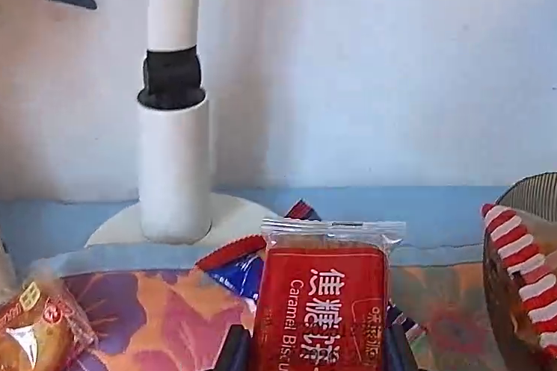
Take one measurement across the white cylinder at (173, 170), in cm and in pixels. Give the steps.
Actual size ~ 4.5 cm
Opposite edges: (138, 171), (210, 169)
Apparent size = sqrt((210 - 138)**2 + (171 - 169)**2) = 72 px
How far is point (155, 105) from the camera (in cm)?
24.6
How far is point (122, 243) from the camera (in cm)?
28.3
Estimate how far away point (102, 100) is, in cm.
30.3
